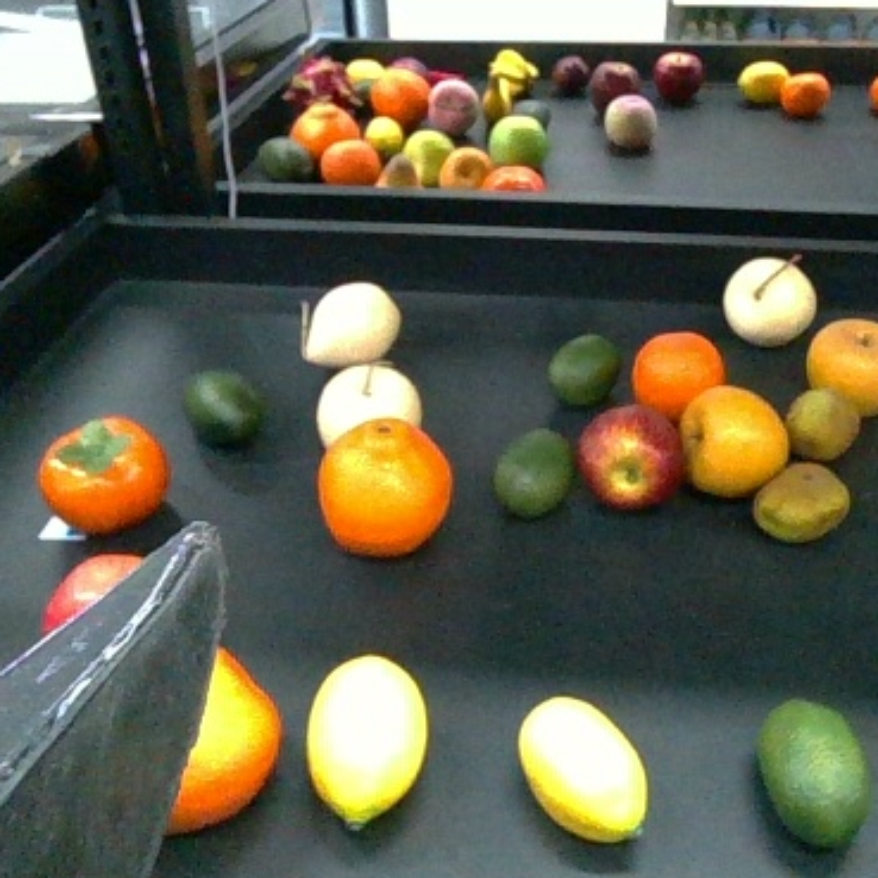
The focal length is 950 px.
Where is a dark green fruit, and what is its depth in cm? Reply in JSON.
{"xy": [810, 769], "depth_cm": 50.2}
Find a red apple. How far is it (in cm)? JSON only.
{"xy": [631, 458], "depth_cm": 72.7}
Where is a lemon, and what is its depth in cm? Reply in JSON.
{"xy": [367, 736], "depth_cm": 51.2}
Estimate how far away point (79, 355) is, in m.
0.946
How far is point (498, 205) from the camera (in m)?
1.176
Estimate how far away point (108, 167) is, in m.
1.139
